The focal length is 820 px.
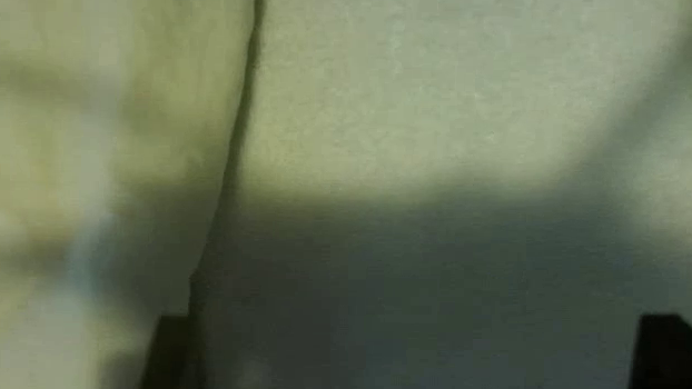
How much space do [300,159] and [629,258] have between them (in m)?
0.119

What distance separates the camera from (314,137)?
300 mm

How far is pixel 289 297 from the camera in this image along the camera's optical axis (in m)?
0.299

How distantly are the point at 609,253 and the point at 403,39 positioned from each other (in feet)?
0.341

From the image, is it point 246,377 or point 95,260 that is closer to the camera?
point 95,260

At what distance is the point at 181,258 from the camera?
23.6 cm

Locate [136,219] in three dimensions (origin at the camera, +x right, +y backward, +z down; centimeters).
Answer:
(-6.0, -22.7, 0.7)

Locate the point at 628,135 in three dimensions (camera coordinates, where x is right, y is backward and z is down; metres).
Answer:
(0.096, -0.292, -0.020)

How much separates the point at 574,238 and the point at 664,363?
14.4cm

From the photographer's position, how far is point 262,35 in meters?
0.303

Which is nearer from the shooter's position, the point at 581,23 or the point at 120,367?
the point at 120,367

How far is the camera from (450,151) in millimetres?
296

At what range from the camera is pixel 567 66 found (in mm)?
295

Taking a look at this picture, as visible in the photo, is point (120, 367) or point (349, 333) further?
point (349, 333)

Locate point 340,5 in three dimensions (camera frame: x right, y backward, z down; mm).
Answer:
(-3, -301, -68)

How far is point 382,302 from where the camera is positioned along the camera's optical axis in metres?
0.297

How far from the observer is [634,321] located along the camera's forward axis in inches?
11.43

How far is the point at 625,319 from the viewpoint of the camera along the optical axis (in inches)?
11.44

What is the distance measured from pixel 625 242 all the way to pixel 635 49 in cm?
6.6

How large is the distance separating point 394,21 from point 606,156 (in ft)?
0.287

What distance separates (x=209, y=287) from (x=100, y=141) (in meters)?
0.091
